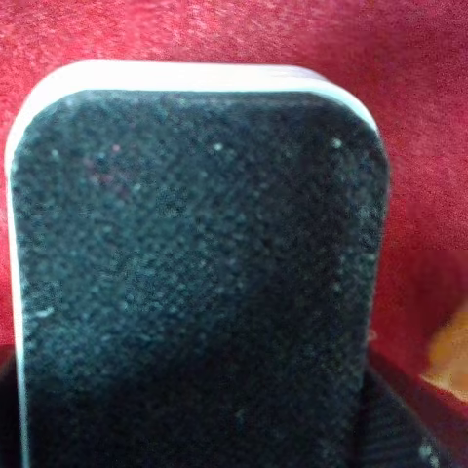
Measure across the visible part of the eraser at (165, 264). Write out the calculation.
Physical span ≈ 5.3 cm
Opposite edges: (11, 264), (376, 264)
Apparent span = 376 − 11 = 365 px
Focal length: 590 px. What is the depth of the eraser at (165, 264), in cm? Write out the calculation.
Depth = focal length × physical span / apparent span = 590 × 5.3 / 365 = 8.6 cm
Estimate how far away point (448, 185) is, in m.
0.18
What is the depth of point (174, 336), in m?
0.09
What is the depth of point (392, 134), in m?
0.17
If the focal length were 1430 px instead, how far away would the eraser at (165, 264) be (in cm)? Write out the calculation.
Depth = focal length × physical span / apparent span = 1430 × 5.3 / 365 = 20.8 cm
